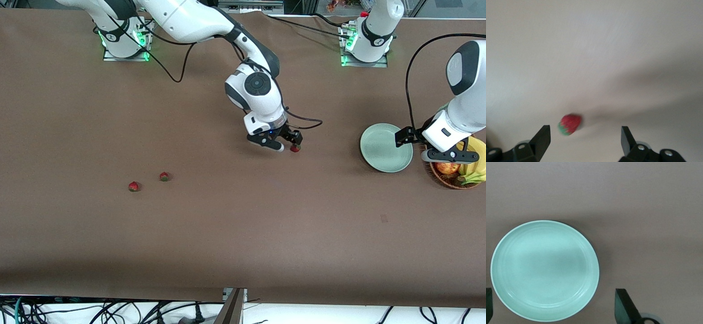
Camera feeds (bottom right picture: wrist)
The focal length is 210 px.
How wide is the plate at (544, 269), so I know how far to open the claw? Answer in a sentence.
The plate at (544, 269) measures 7.8 inches across.

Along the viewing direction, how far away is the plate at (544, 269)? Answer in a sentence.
The plate at (544, 269) has a depth from the camera of 15.7 inches.

